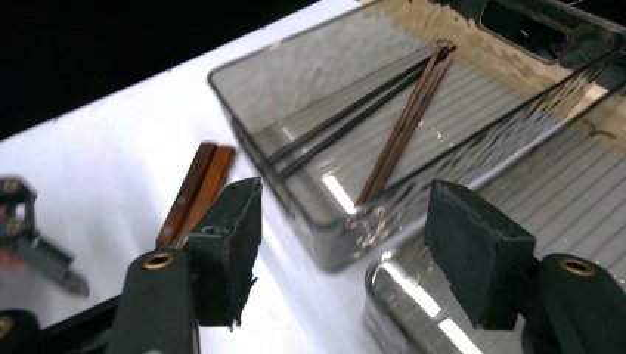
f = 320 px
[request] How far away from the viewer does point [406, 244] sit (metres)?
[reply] 0.150 m
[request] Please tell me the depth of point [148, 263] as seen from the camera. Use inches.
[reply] 2.6 in
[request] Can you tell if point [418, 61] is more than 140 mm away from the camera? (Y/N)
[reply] Y
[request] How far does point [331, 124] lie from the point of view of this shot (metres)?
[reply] 0.292 m
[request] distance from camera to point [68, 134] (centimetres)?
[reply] 31.9 cm
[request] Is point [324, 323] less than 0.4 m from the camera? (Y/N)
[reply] Y
